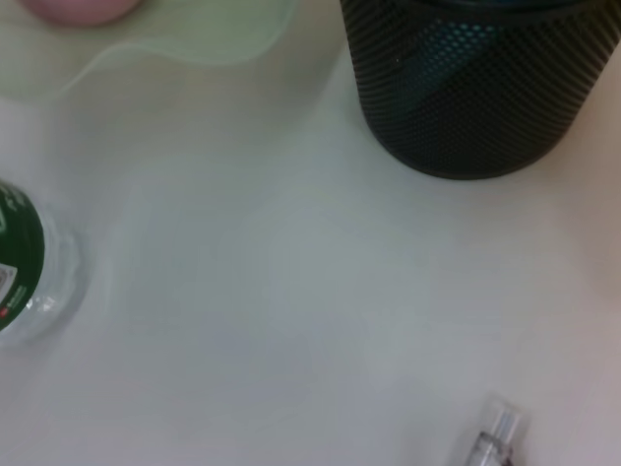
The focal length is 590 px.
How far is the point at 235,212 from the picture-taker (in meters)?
0.225

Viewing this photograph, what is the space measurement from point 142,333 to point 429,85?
13.5 cm

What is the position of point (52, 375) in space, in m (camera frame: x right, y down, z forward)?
(-0.094, 0.052, 0.221)

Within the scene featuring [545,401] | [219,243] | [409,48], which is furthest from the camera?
[219,243]

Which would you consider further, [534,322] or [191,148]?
[191,148]

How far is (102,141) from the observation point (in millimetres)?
242

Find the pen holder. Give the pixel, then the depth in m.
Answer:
(478, 91), 0.154 m

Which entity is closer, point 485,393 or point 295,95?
point 485,393

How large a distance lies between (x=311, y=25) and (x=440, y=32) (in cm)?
12.0

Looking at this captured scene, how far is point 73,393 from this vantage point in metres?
0.218

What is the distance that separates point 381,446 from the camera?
195mm

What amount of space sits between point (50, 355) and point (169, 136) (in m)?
0.094

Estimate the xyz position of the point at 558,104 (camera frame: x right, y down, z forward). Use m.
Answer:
(0.070, -0.036, 0.170)

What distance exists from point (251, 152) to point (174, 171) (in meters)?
0.031

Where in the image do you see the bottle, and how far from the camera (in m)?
[20, 262], 0.189 m

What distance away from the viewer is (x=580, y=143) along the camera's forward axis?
0.209 metres

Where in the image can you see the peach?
(81, 5)

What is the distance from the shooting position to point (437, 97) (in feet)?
0.522

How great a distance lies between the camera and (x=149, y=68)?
247 millimetres

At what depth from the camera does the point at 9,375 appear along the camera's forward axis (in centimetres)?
22.4
